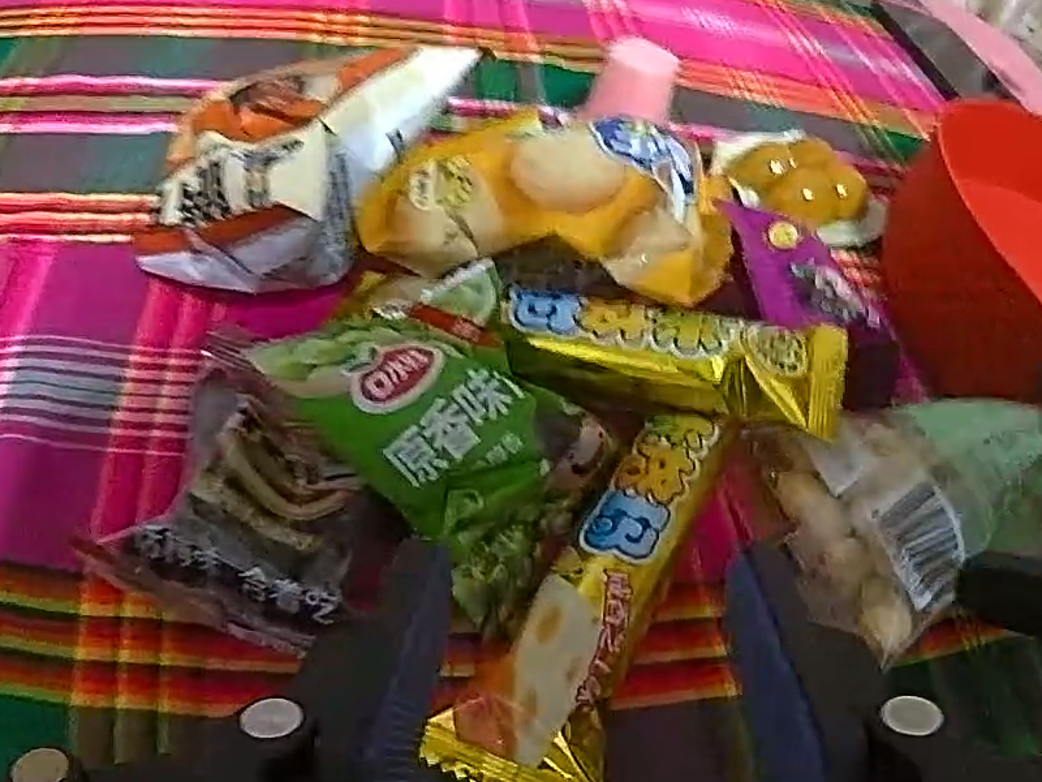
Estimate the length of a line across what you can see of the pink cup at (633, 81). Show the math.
Physical span: about 2.9 cm
Edges: (598, 74), (674, 91)
Span in the image = sqrt((674 - 598)^2 + (91 - 74)^2) = 78 px
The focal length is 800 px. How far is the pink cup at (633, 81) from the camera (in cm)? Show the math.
Depth = focal length * physical span / span in the image = 800 * 2.9 / 78 = 29.7 cm
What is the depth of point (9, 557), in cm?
14.3
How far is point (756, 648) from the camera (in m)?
0.10
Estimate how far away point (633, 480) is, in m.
0.18
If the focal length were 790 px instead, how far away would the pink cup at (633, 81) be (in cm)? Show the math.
Depth = focal length * physical span / span in the image = 790 * 2.9 / 78 = 29.4 cm
